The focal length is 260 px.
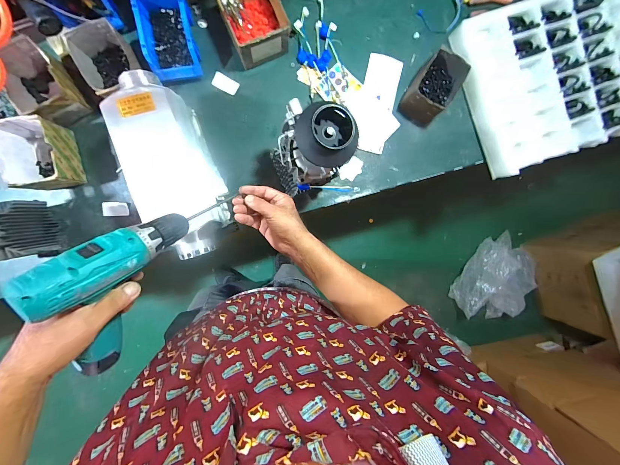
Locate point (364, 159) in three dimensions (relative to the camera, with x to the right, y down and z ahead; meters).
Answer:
(0.157, -0.209, 0.754)

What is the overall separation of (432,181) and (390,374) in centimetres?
134.9

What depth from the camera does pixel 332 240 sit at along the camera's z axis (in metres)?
1.532

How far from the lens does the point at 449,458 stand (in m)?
0.177

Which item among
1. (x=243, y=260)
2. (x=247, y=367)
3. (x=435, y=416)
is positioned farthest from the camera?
(x=243, y=260)

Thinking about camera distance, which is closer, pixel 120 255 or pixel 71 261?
pixel 71 261

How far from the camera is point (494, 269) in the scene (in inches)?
59.82

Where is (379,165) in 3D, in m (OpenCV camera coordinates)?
(0.202, -0.192, 0.759)

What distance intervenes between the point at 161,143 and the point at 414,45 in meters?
0.716

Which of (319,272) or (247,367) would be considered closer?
(247,367)

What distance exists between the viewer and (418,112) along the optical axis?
72.4cm

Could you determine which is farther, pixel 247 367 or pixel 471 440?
pixel 247 367

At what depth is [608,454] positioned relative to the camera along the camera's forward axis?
41.14 inches

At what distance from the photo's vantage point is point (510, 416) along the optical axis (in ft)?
0.650

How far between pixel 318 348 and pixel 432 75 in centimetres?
77.1

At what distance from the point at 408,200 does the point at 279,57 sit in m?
1.049

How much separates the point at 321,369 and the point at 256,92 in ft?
2.315

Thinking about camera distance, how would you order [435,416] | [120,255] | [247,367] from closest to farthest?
[435,416], [247,367], [120,255]

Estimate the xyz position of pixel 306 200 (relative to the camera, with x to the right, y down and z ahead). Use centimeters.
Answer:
(-1.1, -8.7, 72.4)

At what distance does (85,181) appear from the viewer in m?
0.665

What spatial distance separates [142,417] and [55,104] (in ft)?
2.289

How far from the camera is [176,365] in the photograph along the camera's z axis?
0.289 metres

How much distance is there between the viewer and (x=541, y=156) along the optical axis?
0.718 meters
